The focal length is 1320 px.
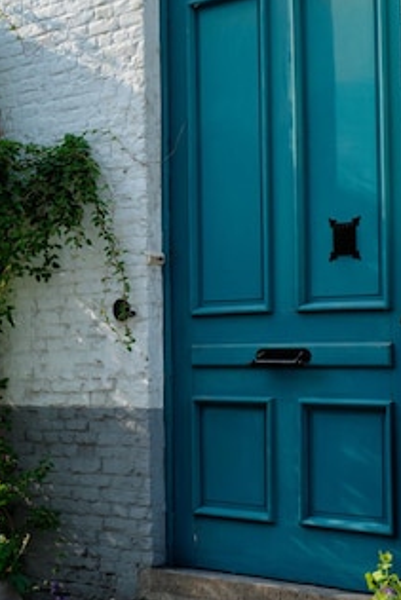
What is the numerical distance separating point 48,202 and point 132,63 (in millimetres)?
809

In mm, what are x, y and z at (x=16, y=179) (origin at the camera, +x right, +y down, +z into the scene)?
(-941, -615, 6714)

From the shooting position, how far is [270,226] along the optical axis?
5940 mm

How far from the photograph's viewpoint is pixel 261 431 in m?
5.99

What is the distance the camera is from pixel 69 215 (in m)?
6.47

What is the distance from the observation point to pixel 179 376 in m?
6.32

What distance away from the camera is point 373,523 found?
18.2 ft

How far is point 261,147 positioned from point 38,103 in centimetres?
144

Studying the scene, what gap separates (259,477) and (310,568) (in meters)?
0.47

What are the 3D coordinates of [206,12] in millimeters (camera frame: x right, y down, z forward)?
(28, -1371, 6249)

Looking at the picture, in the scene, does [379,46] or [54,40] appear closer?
[379,46]

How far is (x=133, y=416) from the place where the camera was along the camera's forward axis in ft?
20.8

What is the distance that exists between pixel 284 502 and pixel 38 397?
1.55 meters

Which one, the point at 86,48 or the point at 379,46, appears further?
the point at 86,48

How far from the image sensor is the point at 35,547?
6783mm

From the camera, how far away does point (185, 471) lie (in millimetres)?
6306

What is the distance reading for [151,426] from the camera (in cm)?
627

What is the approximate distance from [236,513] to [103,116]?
79.6 inches

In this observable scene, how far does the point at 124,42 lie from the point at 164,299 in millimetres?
1261

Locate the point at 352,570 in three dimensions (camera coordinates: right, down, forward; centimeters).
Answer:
(63, 113, 562)
